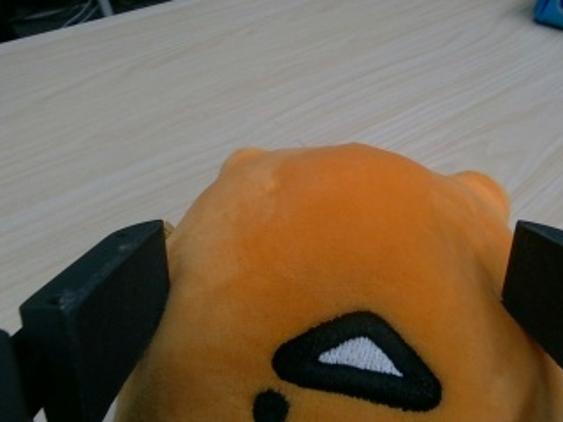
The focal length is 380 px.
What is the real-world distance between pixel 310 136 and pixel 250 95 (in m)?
0.067

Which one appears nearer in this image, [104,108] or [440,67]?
[104,108]

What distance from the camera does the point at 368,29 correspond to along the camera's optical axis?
369mm

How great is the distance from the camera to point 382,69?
1.058 ft

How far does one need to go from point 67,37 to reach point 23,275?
0.871 ft

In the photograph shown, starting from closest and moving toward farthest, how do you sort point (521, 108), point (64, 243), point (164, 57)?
point (64, 243) < point (521, 108) < point (164, 57)

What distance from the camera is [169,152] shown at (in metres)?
0.262

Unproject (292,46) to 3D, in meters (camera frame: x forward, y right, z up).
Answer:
(0.350, 0.011, 0.151)

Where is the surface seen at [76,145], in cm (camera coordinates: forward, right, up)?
(26.9, -14.0, 4.5)

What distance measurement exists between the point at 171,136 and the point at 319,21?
21.0 cm

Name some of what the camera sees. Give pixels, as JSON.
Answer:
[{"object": "plush toy", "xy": [343, 231]}]

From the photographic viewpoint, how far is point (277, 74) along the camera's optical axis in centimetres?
32.0

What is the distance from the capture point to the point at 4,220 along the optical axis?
0.746 feet

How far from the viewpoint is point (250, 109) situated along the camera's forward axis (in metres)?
0.289

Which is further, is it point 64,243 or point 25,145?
point 25,145

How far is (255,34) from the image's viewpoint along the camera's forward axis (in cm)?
36.6

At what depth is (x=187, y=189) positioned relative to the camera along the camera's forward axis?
239 mm

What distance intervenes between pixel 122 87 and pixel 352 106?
185 millimetres
